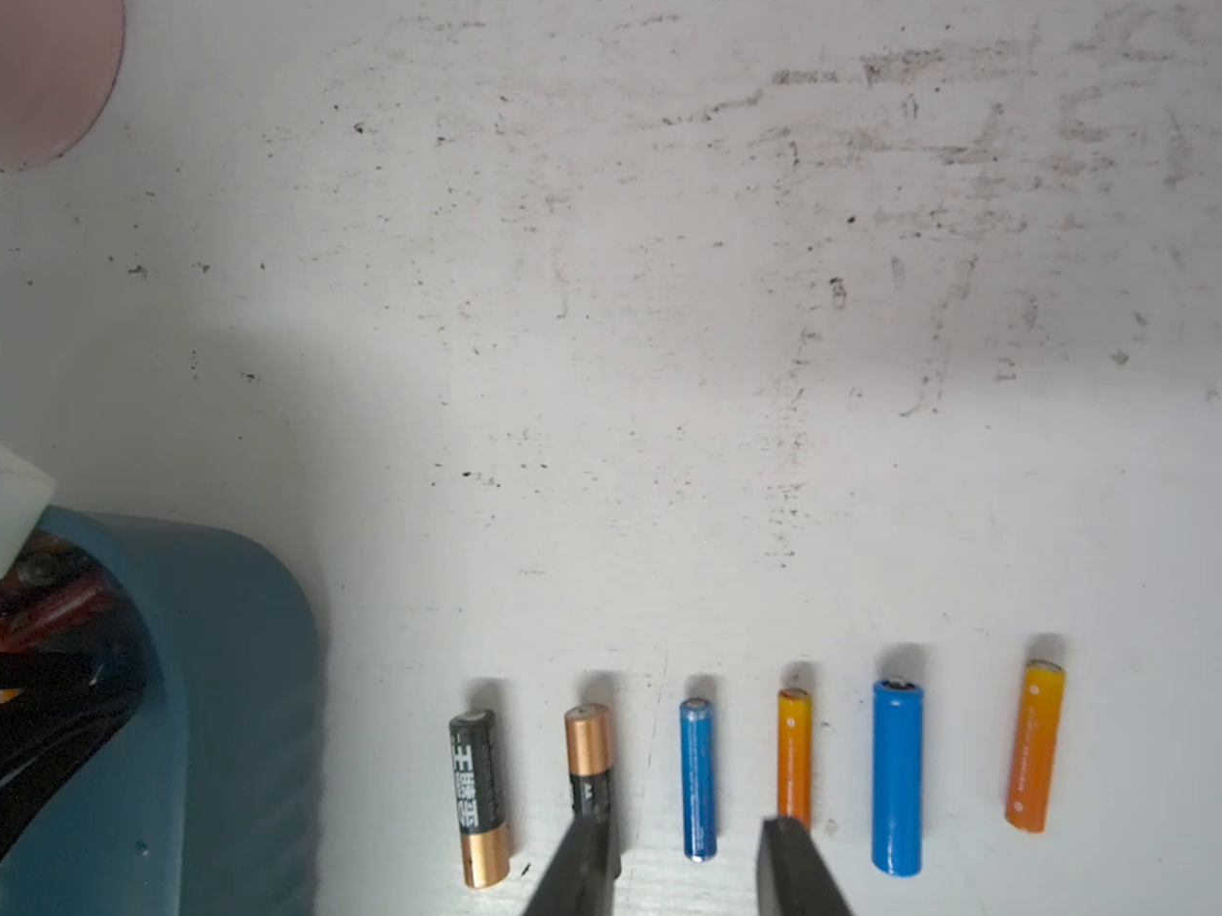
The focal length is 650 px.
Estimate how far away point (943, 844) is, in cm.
19.3
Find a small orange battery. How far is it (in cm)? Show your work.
Position in the image: (1044, 686)
Edge pixels: (1023, 829), (1047, 662)
Size in the image = √((1047 − 1023)² + (829 − 662)²) = 169 px
Physical size ≈ 4.5 cm
Depth = focal length × physical size ÷ size in the image = 650 × 4.5 ÷ 169 = 17.3 cm
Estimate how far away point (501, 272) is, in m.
0.211
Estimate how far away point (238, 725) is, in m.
0.175
